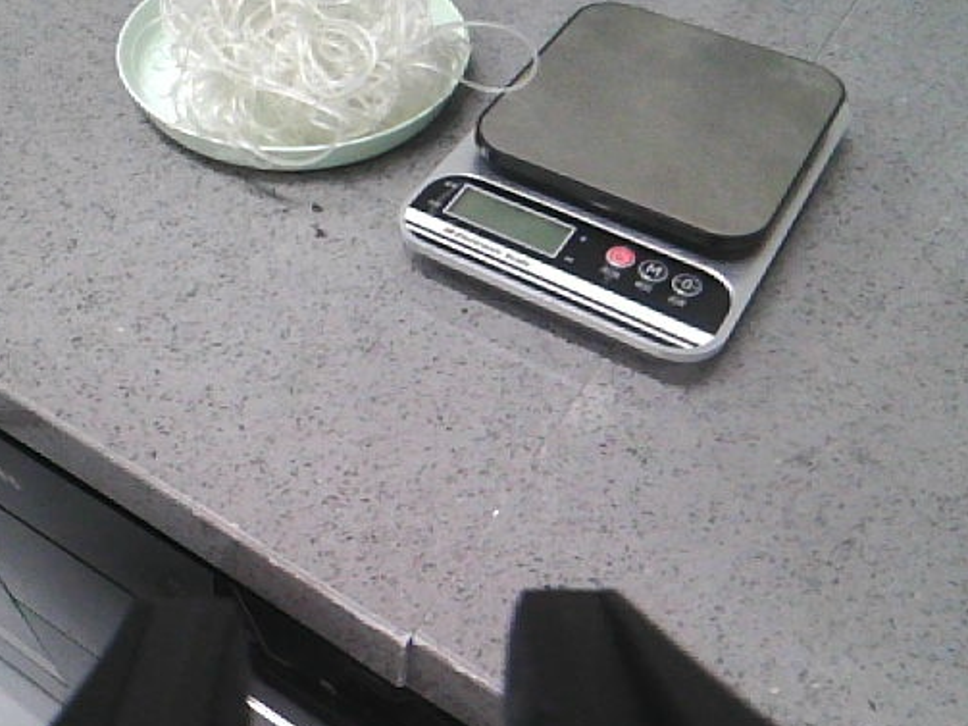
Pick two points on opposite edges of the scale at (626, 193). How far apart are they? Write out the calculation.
Physical size ≈ 14.0 cm
Edges: (494, 103), (785, 234)
Size in pixels = √((785 - 494)² + (234 - 103)²) = 319 px
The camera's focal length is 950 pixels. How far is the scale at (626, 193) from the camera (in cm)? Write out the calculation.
Depth = focal length · physical size / size in pixels = 950 · 14.0 / 319 = 41.7 cm
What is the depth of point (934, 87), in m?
0.511
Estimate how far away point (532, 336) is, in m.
0.402
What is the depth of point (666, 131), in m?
0.427
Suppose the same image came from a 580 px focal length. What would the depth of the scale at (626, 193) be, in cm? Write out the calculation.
Depth = focal length · physical size / size in pixels = 580 · 14.0 / 319 = 25.5 cm
